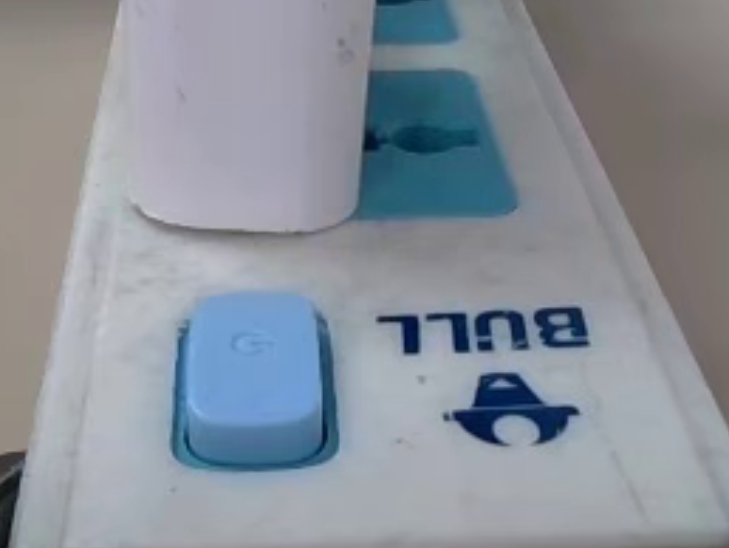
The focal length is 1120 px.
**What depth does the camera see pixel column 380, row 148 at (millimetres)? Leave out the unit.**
119

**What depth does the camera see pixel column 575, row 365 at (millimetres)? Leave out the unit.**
92

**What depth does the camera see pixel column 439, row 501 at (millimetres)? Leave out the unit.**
79

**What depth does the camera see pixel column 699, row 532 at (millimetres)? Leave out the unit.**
78

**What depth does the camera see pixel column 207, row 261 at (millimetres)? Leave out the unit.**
102

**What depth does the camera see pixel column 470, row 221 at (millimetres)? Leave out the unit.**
108

